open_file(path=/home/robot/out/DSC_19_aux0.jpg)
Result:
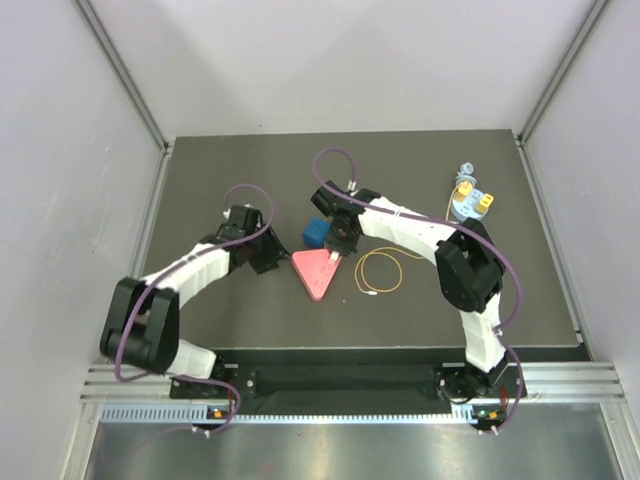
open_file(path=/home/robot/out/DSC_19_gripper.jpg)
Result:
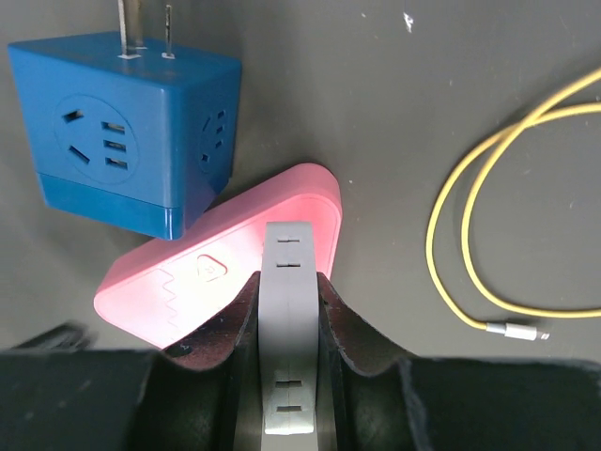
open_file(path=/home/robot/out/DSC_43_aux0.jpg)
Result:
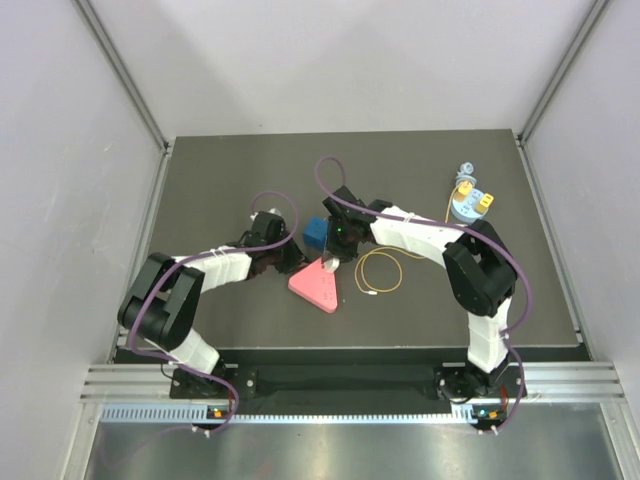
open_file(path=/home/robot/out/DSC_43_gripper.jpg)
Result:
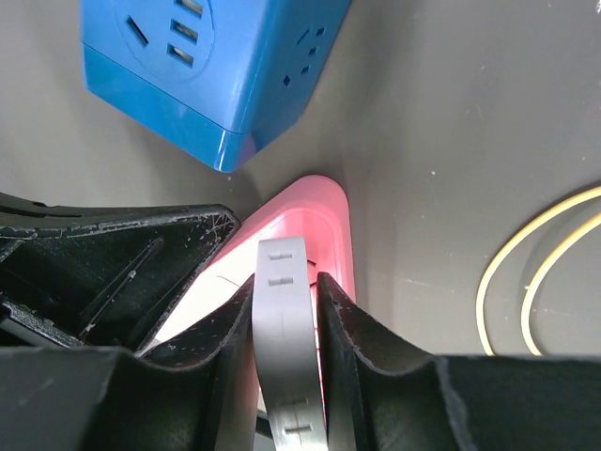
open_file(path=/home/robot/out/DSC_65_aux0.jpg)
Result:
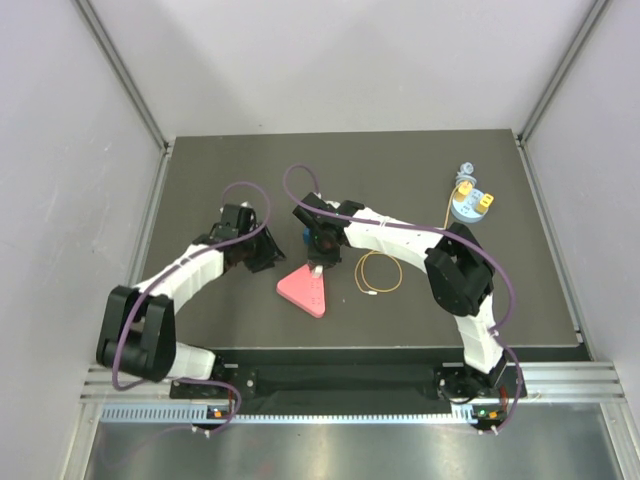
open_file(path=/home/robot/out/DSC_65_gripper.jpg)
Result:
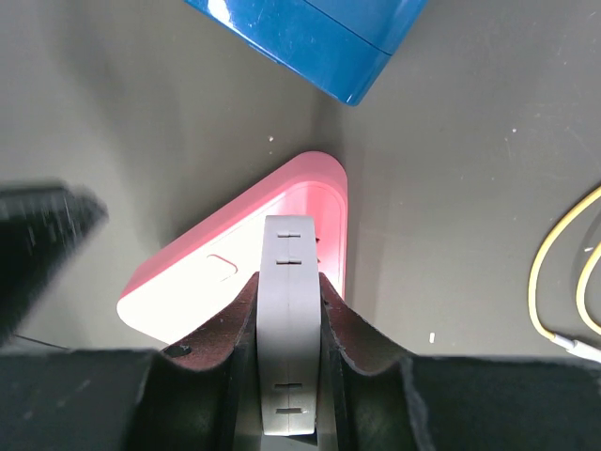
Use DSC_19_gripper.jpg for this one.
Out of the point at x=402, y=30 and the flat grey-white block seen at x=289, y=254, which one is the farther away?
It's the point at x=402, y=30.

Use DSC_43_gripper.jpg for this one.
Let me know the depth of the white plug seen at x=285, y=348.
About 10.0 cm.

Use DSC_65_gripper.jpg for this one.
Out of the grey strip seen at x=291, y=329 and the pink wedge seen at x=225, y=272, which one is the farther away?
That would be the pink wedge.

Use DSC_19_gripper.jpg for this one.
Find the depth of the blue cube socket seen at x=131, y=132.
Approximately 11.9 cm.

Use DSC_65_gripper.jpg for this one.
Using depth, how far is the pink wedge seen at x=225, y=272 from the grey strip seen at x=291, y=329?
Approximately 8.3 cm.

